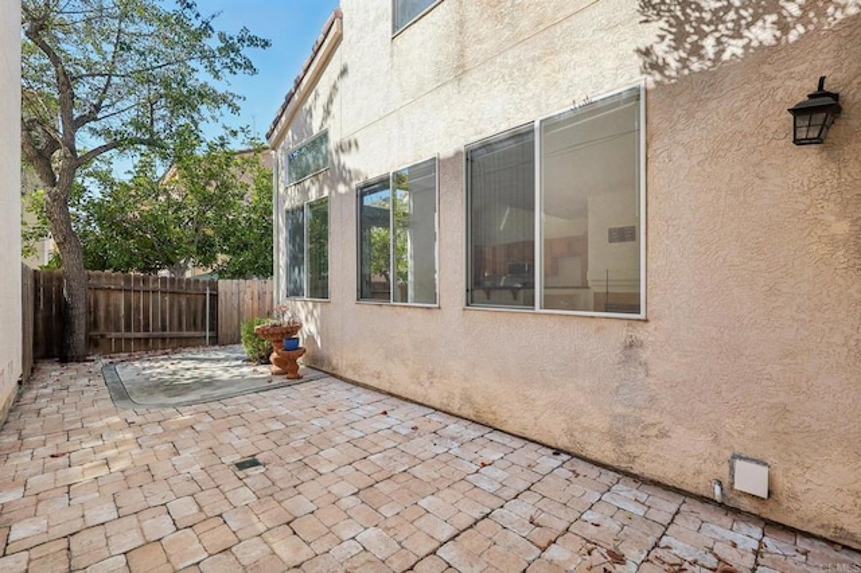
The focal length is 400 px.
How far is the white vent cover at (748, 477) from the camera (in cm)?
261.3
